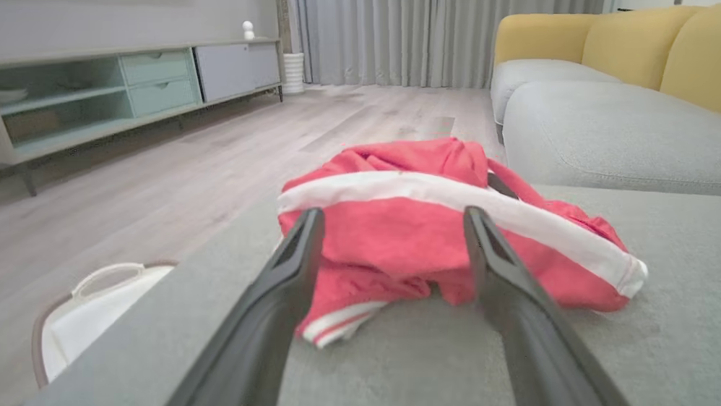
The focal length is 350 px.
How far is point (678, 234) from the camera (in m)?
0.33
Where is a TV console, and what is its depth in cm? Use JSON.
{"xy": [109, 95], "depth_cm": 165.7}
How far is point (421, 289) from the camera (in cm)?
25.0
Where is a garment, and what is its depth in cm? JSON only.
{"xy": [435, 233], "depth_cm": 20.3}
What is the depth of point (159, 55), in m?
1.77
